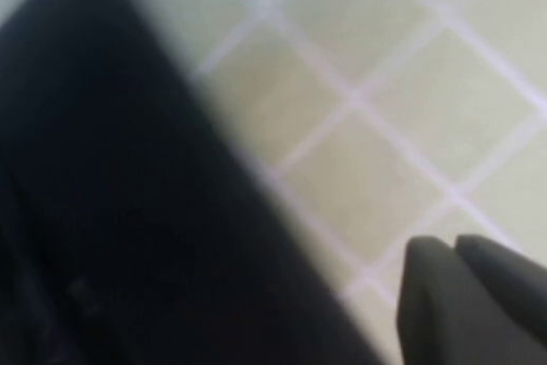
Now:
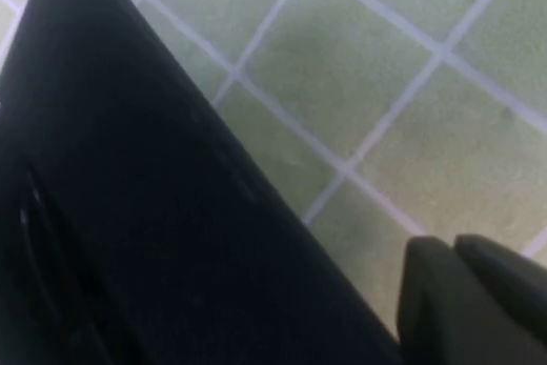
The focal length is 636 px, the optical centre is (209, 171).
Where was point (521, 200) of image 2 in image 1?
[386, 210]
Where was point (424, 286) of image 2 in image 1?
on the gripper
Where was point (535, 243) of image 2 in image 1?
[394, 241]
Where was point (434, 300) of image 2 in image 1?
on the gripper
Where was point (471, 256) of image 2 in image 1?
on the gripper
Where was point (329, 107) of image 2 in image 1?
[245, 127]
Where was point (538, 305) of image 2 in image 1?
on the gripper
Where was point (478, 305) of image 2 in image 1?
on the gripper
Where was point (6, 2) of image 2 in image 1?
out of view
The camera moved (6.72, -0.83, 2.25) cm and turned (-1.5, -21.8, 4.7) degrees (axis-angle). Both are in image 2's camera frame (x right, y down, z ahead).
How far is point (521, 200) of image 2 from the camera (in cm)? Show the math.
Same point in image 1: (386, 210)
Lens distortion: small
Without the rotation = (386, 210) rotated by (1.5, 21.8, -4.7) degrees = (696, 170)
Disparity in x = 696 - 521 = 175 px
Pixels from centre = 696 - 209 = 487 px
Depth = (focal length * move right - pixels from centre * move ahead) / disparity = (636 * 6.72 - 487 * 2.25) / 175 = (4273.92 - 1095.75) / 175 = 3178.17 / 175 = 18.2 cm
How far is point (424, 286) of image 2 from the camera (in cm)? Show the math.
Same point in image 1: it moves with the camera, so can't triangulate
Estimated depth: about 10.4 cm
